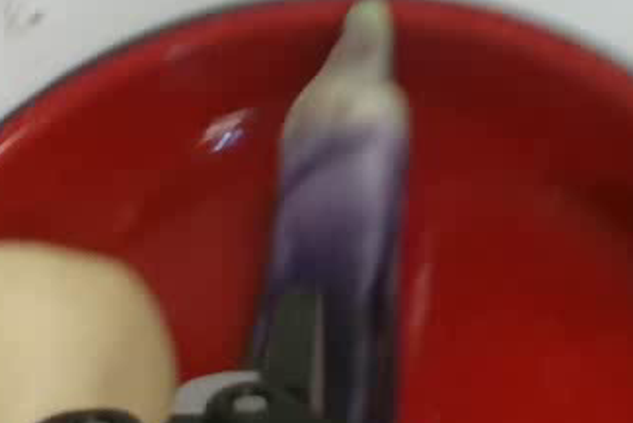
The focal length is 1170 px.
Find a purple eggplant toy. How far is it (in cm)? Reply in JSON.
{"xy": [345, 131], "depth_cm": 26.3}
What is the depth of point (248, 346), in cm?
28.8
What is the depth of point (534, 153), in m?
0.28
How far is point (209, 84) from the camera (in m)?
0.29
